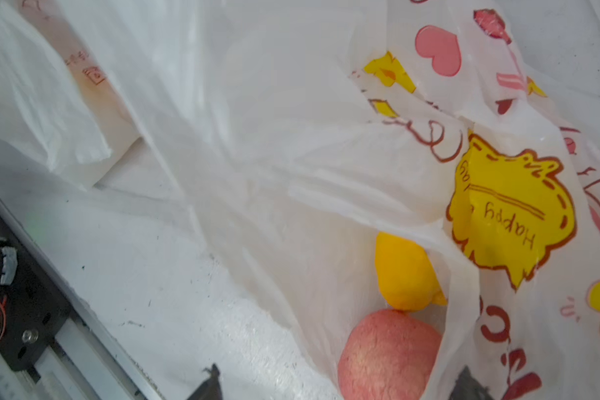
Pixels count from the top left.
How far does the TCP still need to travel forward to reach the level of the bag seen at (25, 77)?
~19.0 cm
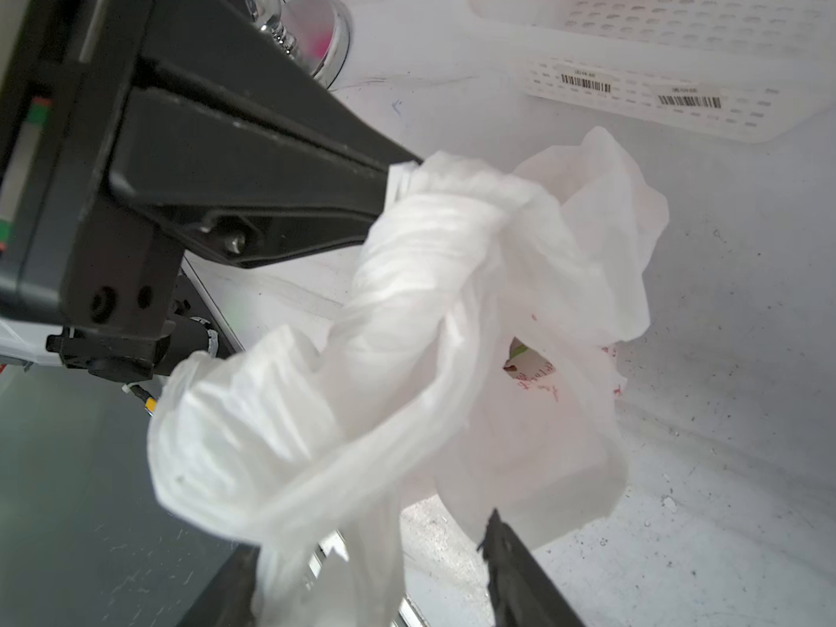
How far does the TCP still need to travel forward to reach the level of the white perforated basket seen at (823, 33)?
~27.9 cm
